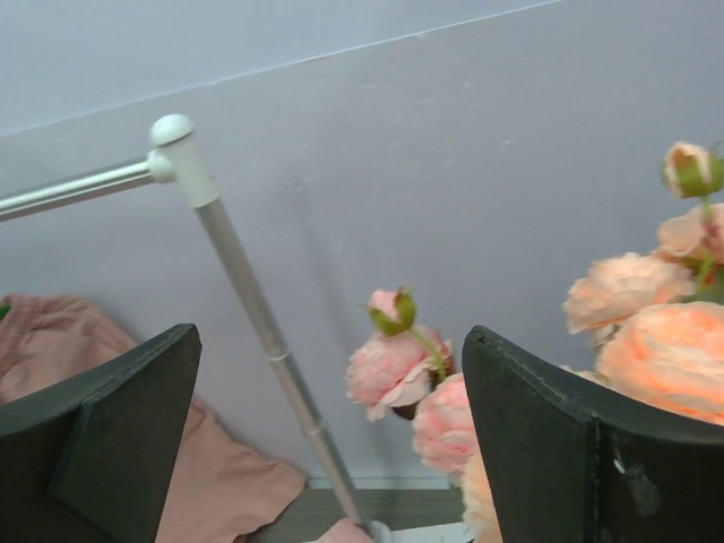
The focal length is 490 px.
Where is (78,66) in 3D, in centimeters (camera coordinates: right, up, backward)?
(-29.6, 21.4, -49.3)

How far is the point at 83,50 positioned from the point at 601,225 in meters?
0.550

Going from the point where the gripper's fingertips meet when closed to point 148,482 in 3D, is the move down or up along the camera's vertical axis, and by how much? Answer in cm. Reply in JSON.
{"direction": "down", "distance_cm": 2.8}

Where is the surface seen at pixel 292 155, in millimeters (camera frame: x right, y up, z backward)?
(-72, 120, -504)

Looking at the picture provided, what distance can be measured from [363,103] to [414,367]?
0.896 ft

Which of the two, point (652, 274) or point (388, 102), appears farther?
point (388, 102)

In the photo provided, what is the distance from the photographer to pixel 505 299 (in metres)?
0.548

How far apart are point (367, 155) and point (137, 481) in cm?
42.5

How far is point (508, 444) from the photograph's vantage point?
0.112m

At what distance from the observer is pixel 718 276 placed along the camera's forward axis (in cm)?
28.2

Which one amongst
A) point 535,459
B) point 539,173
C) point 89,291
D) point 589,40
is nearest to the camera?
point 535,459

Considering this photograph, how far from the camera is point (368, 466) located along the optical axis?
0.727 m

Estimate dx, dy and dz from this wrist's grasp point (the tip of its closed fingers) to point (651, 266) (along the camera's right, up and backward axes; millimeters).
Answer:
(178, 23, -141)

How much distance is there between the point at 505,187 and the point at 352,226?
161 mm

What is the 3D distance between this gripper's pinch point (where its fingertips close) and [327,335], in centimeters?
47.2

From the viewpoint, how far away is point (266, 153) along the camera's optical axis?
50.7 centimetres

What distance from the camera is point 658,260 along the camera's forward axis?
0.296m

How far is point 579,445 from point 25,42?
24.56 inches

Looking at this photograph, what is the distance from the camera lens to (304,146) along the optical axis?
49.7 centimetres

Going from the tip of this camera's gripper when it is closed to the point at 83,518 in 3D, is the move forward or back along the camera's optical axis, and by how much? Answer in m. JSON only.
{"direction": "back", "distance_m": 0.069}

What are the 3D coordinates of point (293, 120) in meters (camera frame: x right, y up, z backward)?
(-0.069, 0.150, -0.485)

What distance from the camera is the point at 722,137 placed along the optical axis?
17.18 inches

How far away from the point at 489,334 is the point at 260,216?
1.460 feet

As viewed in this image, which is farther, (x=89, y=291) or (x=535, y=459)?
(x=89, y=291)

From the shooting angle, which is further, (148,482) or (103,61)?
(103,61)

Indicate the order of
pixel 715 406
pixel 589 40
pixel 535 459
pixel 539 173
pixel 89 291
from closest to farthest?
1. pixel 535 459
2. pixel 715 406
3. pixel 589 40
4. pixel 539 173
5. pixel 89 291

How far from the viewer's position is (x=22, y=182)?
56.5 cm
